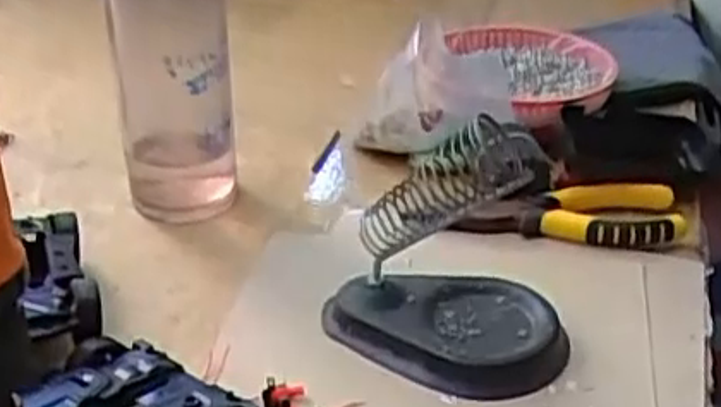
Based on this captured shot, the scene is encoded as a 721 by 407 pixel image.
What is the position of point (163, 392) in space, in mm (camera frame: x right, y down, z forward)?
(-79, 76, 415)

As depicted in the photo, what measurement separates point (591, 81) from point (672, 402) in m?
0.31

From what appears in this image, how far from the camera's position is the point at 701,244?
1.887 ft

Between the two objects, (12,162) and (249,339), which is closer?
(249,339)

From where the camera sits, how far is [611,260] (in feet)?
1.83

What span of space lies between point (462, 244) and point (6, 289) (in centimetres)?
30.0

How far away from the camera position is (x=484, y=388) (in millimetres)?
456

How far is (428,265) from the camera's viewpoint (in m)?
0.53

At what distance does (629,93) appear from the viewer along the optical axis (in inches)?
29.01

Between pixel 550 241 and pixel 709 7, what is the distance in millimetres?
422

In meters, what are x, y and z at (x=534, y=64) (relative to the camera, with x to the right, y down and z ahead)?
(0.123, -0.098, 0.713)

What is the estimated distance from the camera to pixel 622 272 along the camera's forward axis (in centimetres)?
54.7

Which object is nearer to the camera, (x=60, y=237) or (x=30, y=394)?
(x=30, y=394)

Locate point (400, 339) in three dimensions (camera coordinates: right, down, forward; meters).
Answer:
(0.019, 0.064, 0.479)

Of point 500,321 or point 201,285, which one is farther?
point 201,285

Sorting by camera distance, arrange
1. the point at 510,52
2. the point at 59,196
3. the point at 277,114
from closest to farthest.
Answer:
the point at 59,196 < the point at 510,52 < the point at 277,114

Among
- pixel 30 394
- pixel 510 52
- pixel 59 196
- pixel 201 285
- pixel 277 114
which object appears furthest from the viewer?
pixel 277 114

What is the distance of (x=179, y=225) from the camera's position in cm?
59.0

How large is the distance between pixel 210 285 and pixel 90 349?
11.2 centimetres

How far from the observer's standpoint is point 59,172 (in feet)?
2.15

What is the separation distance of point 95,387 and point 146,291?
12.5 cm

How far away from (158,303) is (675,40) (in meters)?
0.53

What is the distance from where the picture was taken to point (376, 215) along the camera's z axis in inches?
18.96
